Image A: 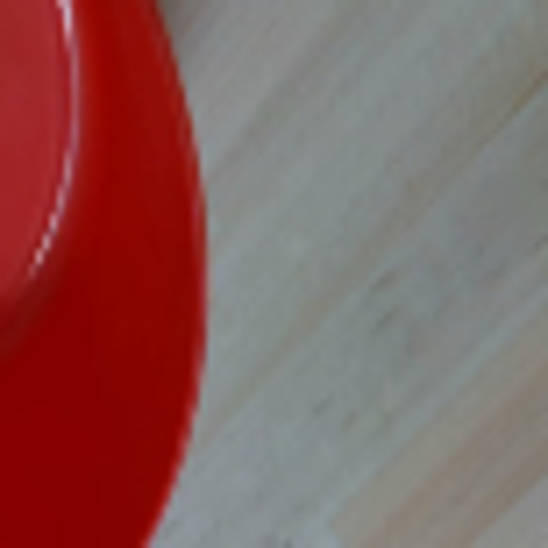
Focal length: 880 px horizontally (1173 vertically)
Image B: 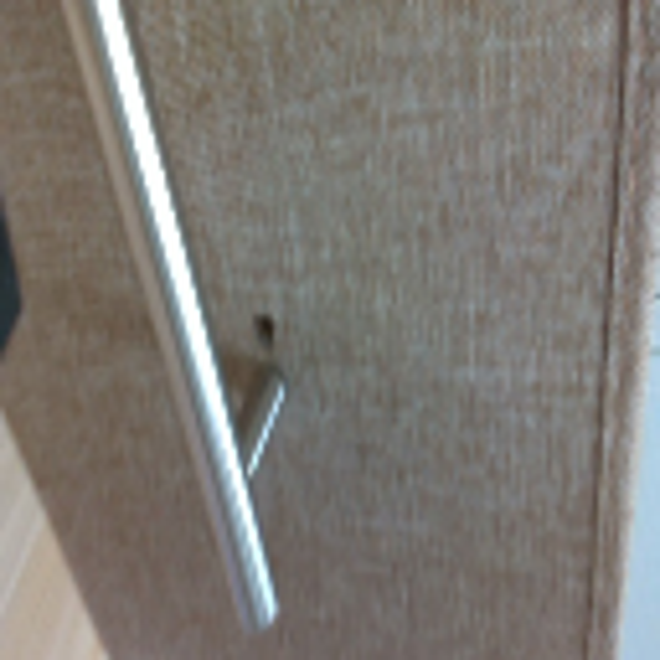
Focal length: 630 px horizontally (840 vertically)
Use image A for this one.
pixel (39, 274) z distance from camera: 0.148 metres
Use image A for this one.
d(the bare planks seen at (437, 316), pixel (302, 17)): 0.058 metres
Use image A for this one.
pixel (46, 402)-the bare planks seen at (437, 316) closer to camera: pixel (46, 402)
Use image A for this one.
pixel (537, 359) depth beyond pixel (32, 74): 0.050 metres
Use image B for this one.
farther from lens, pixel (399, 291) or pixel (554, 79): pixel (399, 291)
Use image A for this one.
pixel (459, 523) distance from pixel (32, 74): 0.124 metres
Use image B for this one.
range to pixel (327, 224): 0.152 metres
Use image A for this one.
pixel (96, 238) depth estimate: 0.140 metres
